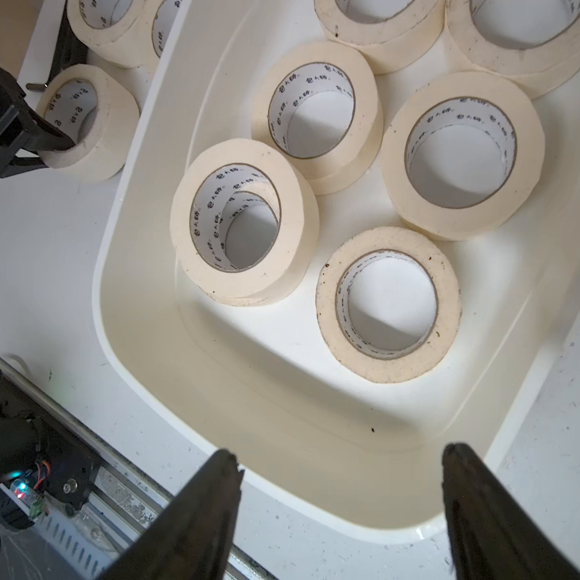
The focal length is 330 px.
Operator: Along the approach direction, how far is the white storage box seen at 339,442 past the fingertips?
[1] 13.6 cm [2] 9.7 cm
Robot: 1
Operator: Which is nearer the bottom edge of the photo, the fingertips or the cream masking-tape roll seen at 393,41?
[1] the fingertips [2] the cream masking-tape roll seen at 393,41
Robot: 1
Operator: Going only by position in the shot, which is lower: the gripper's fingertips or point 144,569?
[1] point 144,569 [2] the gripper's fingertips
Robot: 1
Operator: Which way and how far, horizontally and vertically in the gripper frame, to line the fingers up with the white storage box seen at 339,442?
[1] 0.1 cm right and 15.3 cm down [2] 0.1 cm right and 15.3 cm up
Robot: 1
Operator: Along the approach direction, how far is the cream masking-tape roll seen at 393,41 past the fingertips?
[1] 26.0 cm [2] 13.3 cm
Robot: 1
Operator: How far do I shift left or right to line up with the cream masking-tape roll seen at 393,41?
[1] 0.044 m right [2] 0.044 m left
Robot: 1
